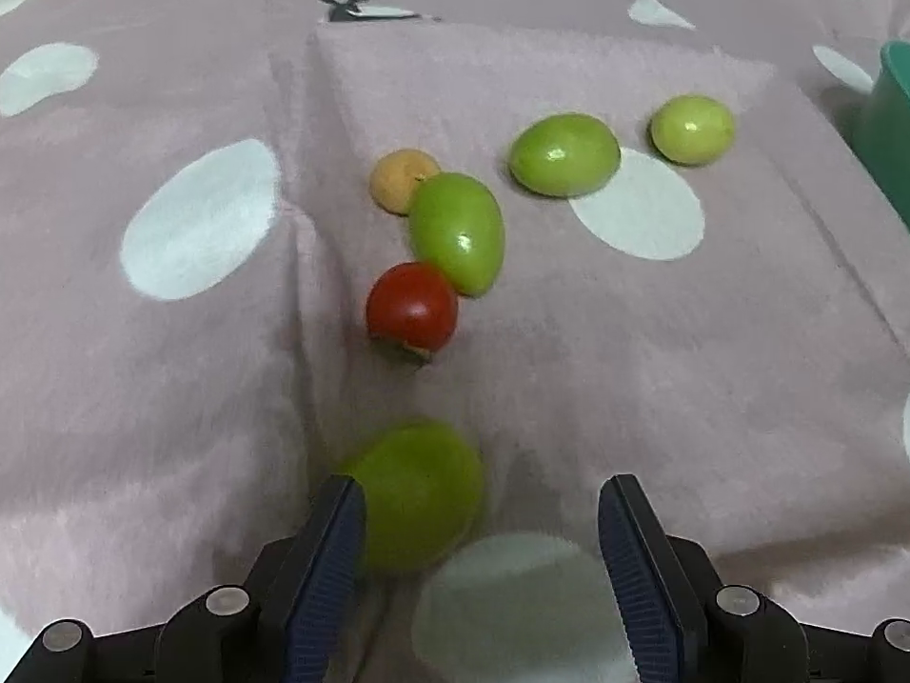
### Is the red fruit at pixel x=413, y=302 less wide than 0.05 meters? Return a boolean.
true

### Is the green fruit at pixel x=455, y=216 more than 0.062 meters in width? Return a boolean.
false

